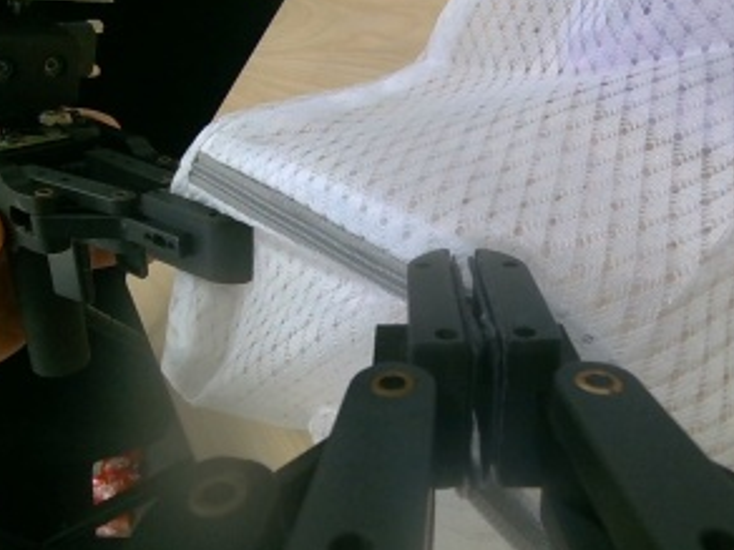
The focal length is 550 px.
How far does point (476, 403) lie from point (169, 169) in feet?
0.49

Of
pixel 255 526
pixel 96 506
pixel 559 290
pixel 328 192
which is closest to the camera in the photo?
pixel 255 526

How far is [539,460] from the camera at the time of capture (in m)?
0.08

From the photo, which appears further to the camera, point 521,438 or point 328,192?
point 328,192

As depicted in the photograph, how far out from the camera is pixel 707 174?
124mm

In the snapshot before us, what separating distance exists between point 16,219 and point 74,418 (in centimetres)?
122.8

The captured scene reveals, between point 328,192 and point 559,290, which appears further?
point 328,192

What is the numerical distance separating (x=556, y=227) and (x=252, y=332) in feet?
0.32

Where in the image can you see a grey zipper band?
(297, 224)

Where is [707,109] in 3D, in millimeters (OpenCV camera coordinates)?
(86, -42, 130)

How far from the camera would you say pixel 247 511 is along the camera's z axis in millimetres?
55

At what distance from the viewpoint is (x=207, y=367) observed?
0.19m

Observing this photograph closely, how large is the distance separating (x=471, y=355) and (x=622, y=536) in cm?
3.3

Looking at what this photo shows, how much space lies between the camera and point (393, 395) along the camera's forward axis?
6.8cm

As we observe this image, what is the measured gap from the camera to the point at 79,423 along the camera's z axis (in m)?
1.25

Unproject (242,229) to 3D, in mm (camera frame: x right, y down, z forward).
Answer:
(-36, -13, 162)

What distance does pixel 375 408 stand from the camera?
0.07 metres

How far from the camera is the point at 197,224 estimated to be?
0.16 m
